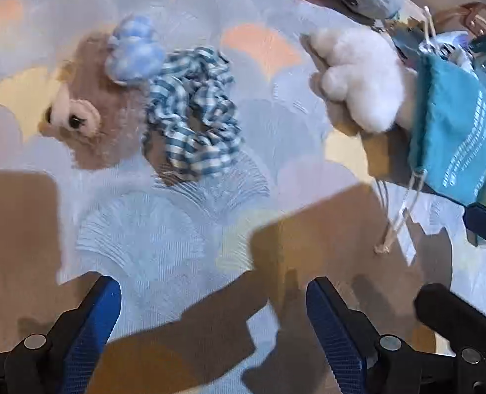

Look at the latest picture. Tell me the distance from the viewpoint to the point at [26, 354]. About 5.8 centimetres
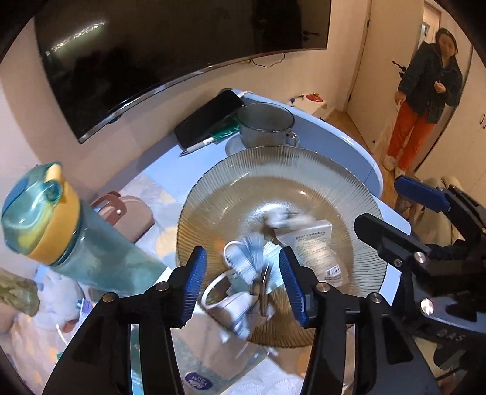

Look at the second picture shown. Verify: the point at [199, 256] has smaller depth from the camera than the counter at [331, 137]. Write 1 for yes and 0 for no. 1
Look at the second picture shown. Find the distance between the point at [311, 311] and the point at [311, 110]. About 90.7 centimetres
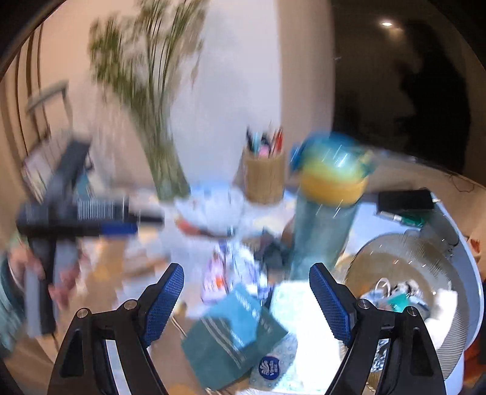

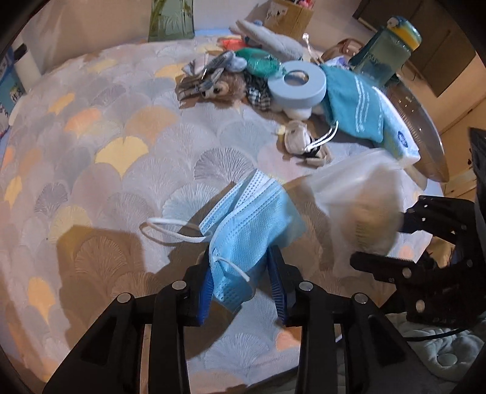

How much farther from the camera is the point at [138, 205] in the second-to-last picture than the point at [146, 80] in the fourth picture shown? 29.7 centimetres
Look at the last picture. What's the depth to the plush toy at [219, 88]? About 17.1 centimetres
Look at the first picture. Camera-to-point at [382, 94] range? About 16.9 centimetres
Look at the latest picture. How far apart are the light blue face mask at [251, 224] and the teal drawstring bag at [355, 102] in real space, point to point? About 20.4 centimetres
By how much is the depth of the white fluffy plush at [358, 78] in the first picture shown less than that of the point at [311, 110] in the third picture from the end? 59.1 centimetres
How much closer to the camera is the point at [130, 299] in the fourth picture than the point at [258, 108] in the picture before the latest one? 29.5 centimetres
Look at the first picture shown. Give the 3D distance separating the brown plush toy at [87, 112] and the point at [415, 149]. About 18.2 centimetres
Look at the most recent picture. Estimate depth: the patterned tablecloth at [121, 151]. About 15.1 centimetres
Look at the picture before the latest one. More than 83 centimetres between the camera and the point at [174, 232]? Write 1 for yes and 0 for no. 0
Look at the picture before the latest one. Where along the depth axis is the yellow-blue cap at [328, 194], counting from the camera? About 13.8 centimetres
